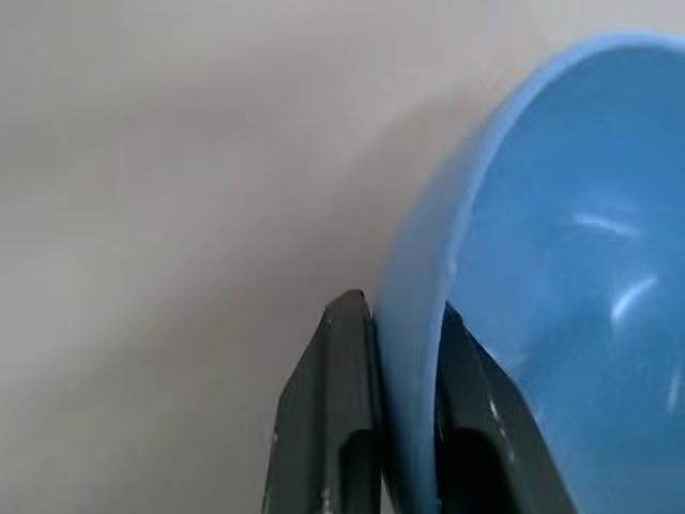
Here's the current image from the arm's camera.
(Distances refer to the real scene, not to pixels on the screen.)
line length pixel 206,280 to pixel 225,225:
1.6 centimetres
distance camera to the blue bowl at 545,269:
12.9 centimetres
